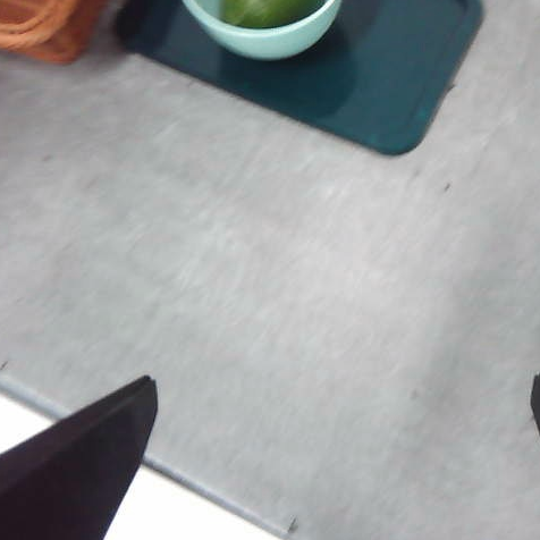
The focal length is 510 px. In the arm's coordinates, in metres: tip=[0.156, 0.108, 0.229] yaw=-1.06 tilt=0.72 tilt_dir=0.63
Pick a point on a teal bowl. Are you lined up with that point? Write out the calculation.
Teal bowl: at (262, 43)
Spot straight below the gripper: (377, 429)
Error right in the image: about -0.074 m
Error up in the image: about 0.249 m
Image right, in the arm's axes = (cos(yaw), sin(yaw)) = (cos(-1.06), sin(-1.06)) = (0.489, -0.872)
Image up, in the arm's axes = (-sin(yaw), cos(yaw)) = (0.872, 0.489)
Move = error right * image right + error up * image up = -0.074 * (0.489, -0.872) + 0.249 * (0.872, 0.489) = (0.181, 0.186) m
Goal = tip + move = (0.156, 0.108) + (0.181, 0.186) = (0.337, 0.294) m
Distance to move = sqrt(0.181^2 + 0.186^2) = 0.260 m
Lined up (within 0.02 m)? 0.260 >= 0.02, so no
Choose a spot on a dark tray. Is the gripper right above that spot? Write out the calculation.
Dark tray: at (369, 85)
Spot straight below the gripper: (377, 429)
Error right in the image: about -0.004 m
Error up in the image: about 0.253 m
Image right, in the arm's axes = (cos(yaw), sin(yaw)) = (cos(-1.06), sin(-1.06)) = (0.489, -0.872)
Image up, in the arm's axes = (-sin(yaw), cos(yaw)) = (0.872, 0.489)
Move = error right * image right + error up * image up = -0.004 * (0.489, -0.872) + 0.253 * (0.872, 0.489) = (0.219, 0.127) m
Goal = tip + move = (0.156, 0.108) + (0.219, 0.127) = (0.375, 0.235) m
Distance to move = sqrt(0.219^2 + 0.127^2) = 0.253 m
Lined up (within 0.02 m)? 0.253 >= 0.02, so no
